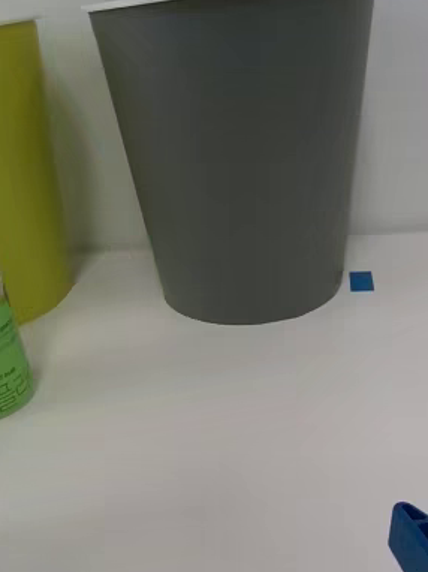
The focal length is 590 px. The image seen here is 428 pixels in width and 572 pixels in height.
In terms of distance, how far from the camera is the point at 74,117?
22.29 inches

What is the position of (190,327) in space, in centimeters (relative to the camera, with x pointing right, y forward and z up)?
(-1.9, 46.9, -3.4)

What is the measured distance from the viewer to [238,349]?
432 millimetres

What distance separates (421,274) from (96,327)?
10.94 inches

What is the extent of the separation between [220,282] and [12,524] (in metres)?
0.23

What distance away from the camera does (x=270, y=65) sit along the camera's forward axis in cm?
37.1

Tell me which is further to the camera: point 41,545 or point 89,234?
point 89,234

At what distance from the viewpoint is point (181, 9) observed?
1.162 ft

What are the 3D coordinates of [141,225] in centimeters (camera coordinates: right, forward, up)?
(-7.5, 61.4, 6.1)

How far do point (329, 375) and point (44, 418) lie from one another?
0.19 meters

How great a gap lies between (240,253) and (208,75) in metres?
0.12

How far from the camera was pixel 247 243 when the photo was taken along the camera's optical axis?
43.0cm

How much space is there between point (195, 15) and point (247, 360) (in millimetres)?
219

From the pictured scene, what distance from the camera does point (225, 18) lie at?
355 millimetres

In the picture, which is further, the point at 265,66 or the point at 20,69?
the point at 20,69

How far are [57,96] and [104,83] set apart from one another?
4.7cm

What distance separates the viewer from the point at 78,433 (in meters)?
0.36

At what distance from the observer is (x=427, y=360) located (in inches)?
15.73

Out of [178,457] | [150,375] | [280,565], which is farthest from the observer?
[150,375]

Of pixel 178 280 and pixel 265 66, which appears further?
pixel 178 280

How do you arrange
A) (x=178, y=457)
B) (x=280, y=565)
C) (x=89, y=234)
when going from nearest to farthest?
(x=280, y=565), (x=178, y=457), (x=89, y=234)

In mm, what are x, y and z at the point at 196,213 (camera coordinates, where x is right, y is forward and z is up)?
(-13, 426, 50)

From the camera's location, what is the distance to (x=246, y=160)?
401 millimetres
